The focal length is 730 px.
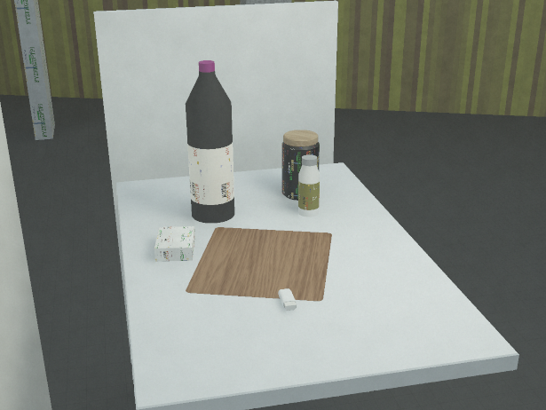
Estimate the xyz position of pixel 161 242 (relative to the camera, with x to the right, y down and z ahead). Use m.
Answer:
(-0.202, 0.068, 1.315)

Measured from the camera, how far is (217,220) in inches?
57.28

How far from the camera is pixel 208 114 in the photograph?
136.6 centimetres

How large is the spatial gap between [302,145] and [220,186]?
0.199 meters

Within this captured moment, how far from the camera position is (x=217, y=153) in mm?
1401

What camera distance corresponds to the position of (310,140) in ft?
4.948

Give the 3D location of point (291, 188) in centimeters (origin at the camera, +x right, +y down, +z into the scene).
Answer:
(3.9, -3.5, 154.7)

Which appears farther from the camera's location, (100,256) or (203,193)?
(100,256)

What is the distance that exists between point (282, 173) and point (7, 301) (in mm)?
608

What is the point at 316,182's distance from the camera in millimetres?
1456

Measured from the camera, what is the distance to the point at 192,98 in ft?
4.515

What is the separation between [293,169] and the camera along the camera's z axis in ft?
5.012

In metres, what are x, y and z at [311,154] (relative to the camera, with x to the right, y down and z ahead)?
(0.079, -0.104, 1.518)

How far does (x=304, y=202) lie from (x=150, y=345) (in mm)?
518

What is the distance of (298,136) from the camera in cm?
152.7

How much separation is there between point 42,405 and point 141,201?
562mm

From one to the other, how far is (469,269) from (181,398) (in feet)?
6.407

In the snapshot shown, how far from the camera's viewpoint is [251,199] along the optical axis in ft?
5.141

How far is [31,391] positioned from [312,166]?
772 millimetres
